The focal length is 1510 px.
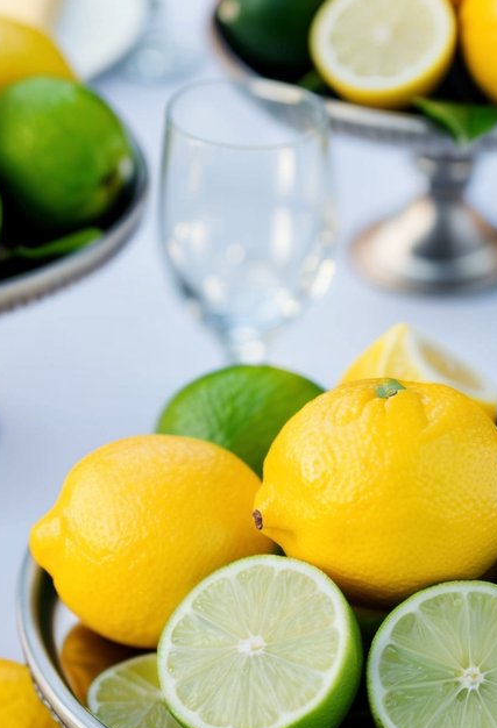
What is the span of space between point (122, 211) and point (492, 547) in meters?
0.41

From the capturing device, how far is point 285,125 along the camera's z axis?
34.8 inches

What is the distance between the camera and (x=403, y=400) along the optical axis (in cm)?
54

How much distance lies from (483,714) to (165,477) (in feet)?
0.47

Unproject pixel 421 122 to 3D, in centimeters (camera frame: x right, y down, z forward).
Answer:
(11, -15, 92)

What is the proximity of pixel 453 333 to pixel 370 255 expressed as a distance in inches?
4.2

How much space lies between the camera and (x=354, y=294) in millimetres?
1041

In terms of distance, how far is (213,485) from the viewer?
57cm

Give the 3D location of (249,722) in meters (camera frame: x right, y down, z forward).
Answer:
(0.00, 0.12, 0.51)

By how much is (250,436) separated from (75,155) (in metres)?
0.27

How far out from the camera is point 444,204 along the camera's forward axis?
1074mm

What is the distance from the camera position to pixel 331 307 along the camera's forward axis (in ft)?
3.37

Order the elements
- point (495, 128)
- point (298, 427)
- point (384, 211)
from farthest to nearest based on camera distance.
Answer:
point (384, 211), point (495, 128), point (298, 427)

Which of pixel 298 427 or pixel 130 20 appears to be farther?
pixel 130 20

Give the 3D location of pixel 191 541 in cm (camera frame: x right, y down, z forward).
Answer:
(-2, 7, 56)

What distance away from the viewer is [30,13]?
1.24 metres

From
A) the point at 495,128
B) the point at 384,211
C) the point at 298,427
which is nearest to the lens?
the point at 298,427

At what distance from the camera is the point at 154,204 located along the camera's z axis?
1.11 metres

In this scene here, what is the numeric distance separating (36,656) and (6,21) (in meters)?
0.48

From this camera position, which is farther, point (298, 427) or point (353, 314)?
point (353, 314)

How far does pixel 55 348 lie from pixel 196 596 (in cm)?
47

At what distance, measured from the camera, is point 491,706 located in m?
0.52
